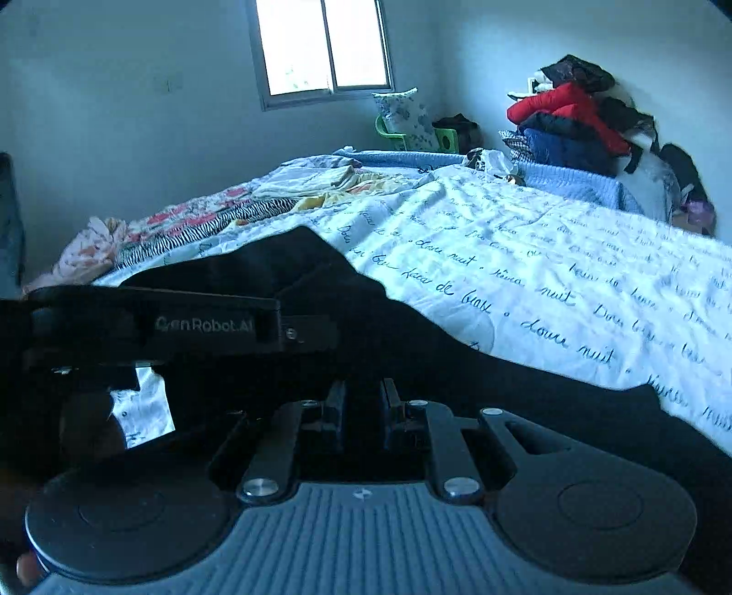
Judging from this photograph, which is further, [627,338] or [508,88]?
[508,88]

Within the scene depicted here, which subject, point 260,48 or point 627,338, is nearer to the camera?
point 627,338

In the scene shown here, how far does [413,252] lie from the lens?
0.44m

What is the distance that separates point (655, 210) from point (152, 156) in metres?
2.93

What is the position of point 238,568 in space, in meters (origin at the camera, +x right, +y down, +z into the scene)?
(-0.018, 0.037, 0.035)

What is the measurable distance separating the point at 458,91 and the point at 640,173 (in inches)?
71.70

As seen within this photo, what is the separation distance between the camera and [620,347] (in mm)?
231

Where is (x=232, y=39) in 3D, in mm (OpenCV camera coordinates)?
(-944, -1858, 1693)

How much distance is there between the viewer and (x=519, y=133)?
1.68 metres

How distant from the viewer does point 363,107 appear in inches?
91.65

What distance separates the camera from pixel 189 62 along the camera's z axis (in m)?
1.61

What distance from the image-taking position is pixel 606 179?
0.77 metres

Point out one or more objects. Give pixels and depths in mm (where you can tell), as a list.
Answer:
- black pants (526, 389)
- bed (526, 256): 390 mm

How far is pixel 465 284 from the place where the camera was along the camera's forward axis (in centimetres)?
35.4

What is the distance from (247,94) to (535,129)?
1.85 meters

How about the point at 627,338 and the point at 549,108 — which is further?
the point at 549,108

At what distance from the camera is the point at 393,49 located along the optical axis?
7.524ft

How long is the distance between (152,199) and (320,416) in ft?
7.66
